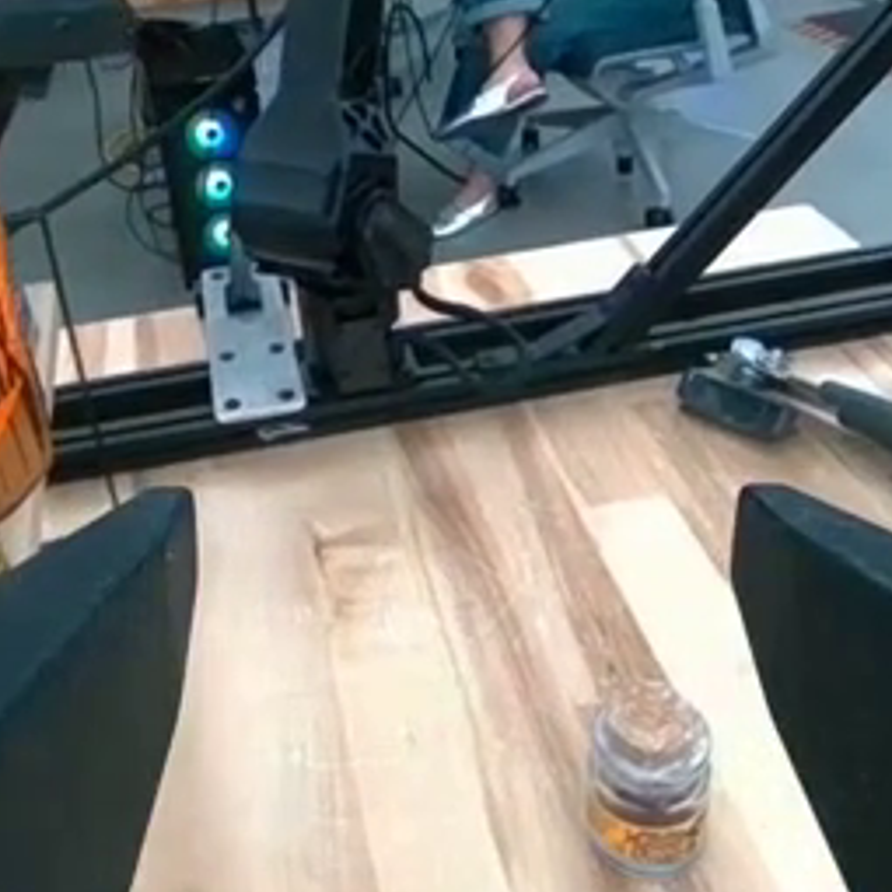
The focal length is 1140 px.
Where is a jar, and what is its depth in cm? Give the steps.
Location: (645, 736)
Endpoints: (650, 683), (650, 876)
Apparent size = 876 - 683 = 193 px
Physical size ≈ 6.6 cm
Distance from the camera = focal length * physical size / apparent size = 1140 * 6.6 / 193 = 39.0 cm
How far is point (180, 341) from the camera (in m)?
0.749
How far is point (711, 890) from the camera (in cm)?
38.4
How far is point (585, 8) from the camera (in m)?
2.420
